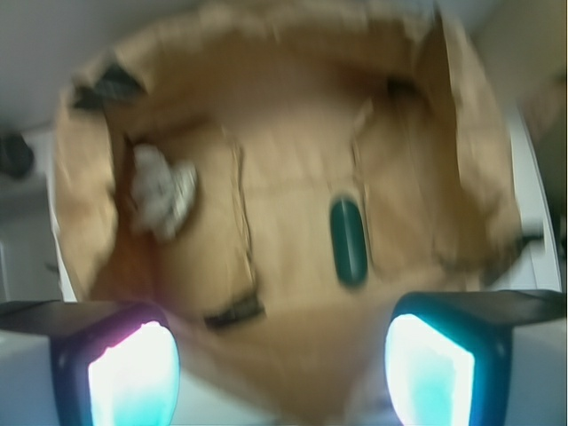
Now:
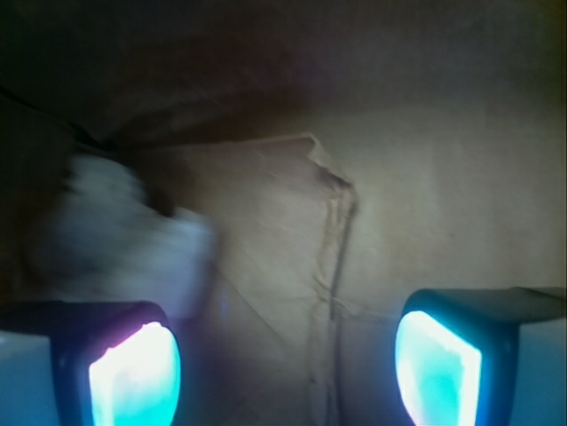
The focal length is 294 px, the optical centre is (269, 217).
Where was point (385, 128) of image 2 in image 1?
[251, 120]
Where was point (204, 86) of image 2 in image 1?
[175, 112]
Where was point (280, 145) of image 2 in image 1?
[210, 132]
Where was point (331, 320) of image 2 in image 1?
[241, 196]
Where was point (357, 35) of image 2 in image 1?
[232, 88]
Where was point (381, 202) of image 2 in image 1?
[253, 150]
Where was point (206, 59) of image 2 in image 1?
[176, 103]
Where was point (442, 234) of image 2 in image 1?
[277, 158]
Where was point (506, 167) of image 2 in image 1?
[298, 129]
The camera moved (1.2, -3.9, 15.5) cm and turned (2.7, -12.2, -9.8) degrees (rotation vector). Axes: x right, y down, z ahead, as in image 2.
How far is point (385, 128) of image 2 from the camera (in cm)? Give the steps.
Match in image 1: (251, 120)
Lens distortion: small
Without the rotation = (251, 120) rotated by (-2.7, 12.2, 9.8) degrees = (329, 137)
Shift in x = 329 − 385 = -56 px
Pixels from centre = 329 − 269 = 60 px
Depth = (focal length × move right − pixels from centre × move ahead) / shift = (294 × 1.2 − 60 × 15.5) / (-56) = (352.8 − 930) / (-56) = -577.2 / (-56) = 10.3 cm
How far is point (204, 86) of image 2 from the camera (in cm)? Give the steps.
Match in image 1: (175, 112)
Lens distortion: small
Without the rotation = (175, 112) rotated by (-2.7, 12.2, 9.8) degrees = (258, 122)
Shift in x = 258 − 204 = 54 px
Pixels from centre = 258 − 269 = -11 px
Depth = (focal length × move right − pixels from centre × move ahead) / shift = (294 × 1.2 − (-11) × 15.5) / 54 = (352.8 − (-170.5)) / 54 = 523.3 / 54 = 9.7 cm
